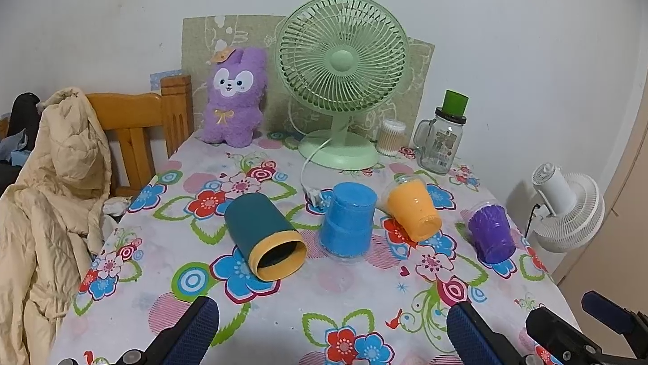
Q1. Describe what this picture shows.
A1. A table with a floral cover holds colorful cups, a purple plush toy, a glass mug and a green fan, with a robot gripper in the foreground.

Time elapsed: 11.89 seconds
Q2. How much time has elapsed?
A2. The time elapsed is 11.89 seconds.

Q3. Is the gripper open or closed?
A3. It is open.

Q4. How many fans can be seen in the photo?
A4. There are two fans in the photo.

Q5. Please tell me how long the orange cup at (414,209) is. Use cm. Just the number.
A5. 9.0

